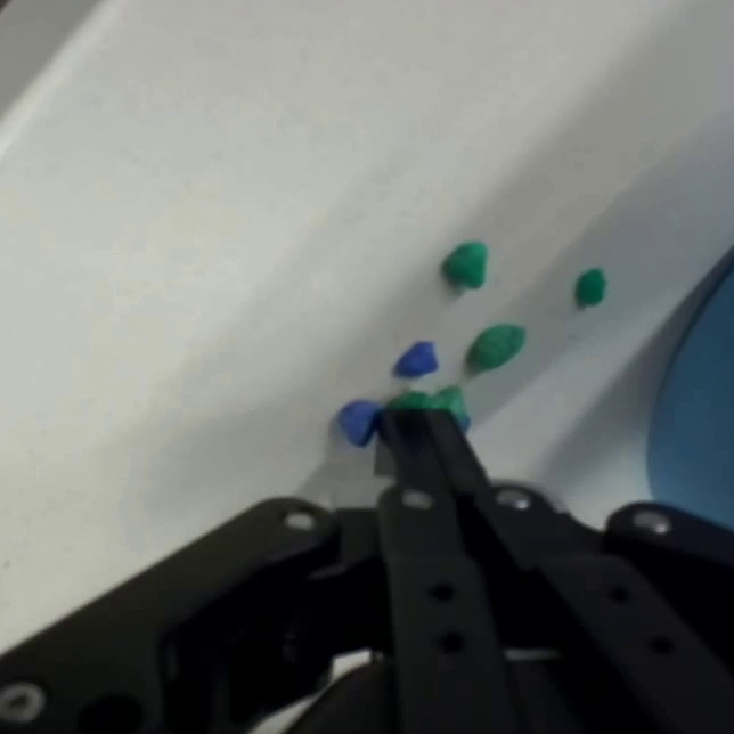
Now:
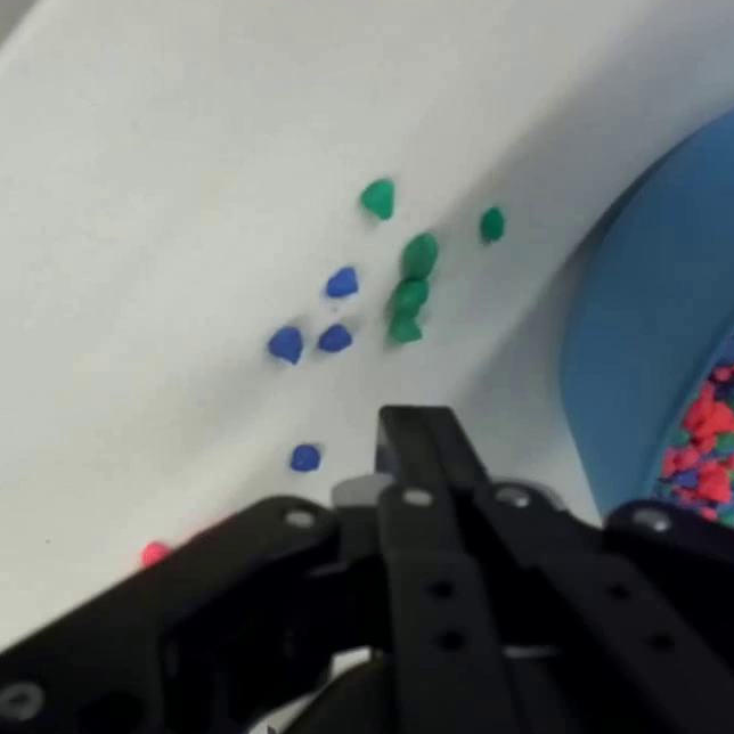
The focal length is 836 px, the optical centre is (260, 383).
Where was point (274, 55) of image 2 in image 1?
[359, 99]
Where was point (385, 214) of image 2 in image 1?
[474, 283]
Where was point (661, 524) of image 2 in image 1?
on the gripper
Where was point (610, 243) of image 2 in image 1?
[728, 311]
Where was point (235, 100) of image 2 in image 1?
[309, 155]
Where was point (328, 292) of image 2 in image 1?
[401, 369]
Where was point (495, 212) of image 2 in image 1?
[595, 274]
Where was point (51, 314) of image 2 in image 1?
[77, 410]
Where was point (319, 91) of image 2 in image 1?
[409, 141]
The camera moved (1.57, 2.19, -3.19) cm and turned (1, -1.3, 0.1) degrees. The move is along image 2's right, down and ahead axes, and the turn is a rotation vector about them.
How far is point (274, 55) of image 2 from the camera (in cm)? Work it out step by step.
In image 1: (359, 99)
Lens distortion: small
Without the rotation = (359, 99) rotated by (-1, 1.3, -0.1) degrees = (377, 114)
Shift in x = 377 - 274 = 103 px
Pixels from centre = 377 - 260 = 117 px
Depth = (focal length * move right - pixels from centre * move ahead) / shift = (836 * 1.57 - 117 * (-3.19)) / 103 = (1312.52 - (-373.23)) / 103 = 1685.75 / 103 = 16.4 cm
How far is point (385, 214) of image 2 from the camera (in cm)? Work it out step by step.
In image 1: (474, 283)
Lens distortion: small
Without the rotation = (474, 283) rotated by (-1, 1.3, -0.1) degrees = (494, 297)
Shift in x = 494 - 385 = 109 px
Pixels from centre = 494 - 260 = 234 px
Depth = (focal length * move right - pixels from centre * move ahead) / shift = (836 * 1.57 - 234 * (-3.19)) / 109 = (1312.52 - (-746.46)) / 109 = 2058.98 / 109 = 18.9 cm
